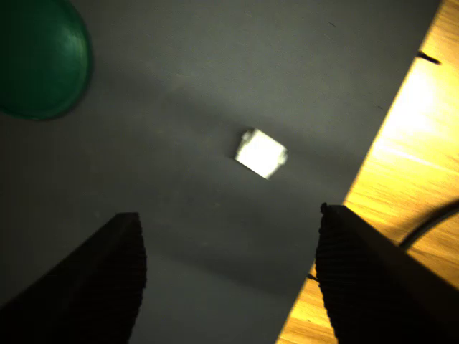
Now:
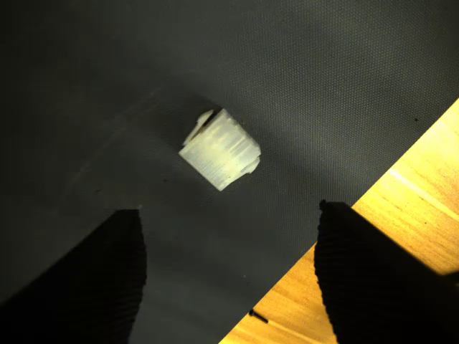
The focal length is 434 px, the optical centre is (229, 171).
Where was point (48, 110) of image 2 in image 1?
[181, 177]
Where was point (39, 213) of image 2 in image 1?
[180, 250]
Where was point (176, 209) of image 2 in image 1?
[272, 231]
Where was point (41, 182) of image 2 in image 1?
[179, 227]
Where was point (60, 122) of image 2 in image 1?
[189, 184]
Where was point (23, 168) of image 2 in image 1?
[167, 219]
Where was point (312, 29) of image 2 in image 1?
[339, 92]
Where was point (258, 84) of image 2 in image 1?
[312, 132]
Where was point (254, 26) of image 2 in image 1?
[302, 98]
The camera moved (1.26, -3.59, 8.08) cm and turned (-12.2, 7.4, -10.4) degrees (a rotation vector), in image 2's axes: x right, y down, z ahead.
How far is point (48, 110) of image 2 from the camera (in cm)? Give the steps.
Match in image 1: (181, 177)
Lens distortion: small
With the camera's turn undone = (181, 177) rotated by (12.2, -7.4, 10.4) degrees = (130, 68)
Disparity in x = 130 - 48 = 82 px
Pixels from centre = 130 - 229 = -99 px
Depth = (focal length * move right - pixels from centre * move ahead) / disparity = (434 * 1.26 - (-99) * 8.08) / 82 = (546.84 - (-799.92)) / 82 = 1346.76 / 82 = 16.4 cm
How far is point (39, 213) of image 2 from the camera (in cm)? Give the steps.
Match in image 1: (180, 250)
Lens distortion: small
With the camera's turn undone = (180, 250) rotated by (12.2, -7.4, 10.4) degrees = (118, 143)
Disparity in x = 118 - 39 = 79 px
Pixels from centre = 118 - 229 = -111 px
Depth = (focal length * move right - pixels from centre * move ahead) / disparity = (434 * 1.26 - (-111) * 8.08) / 79 = (546.84 - (-896.88)) / 79 = 1443.72 / 79 = 18.3 cm
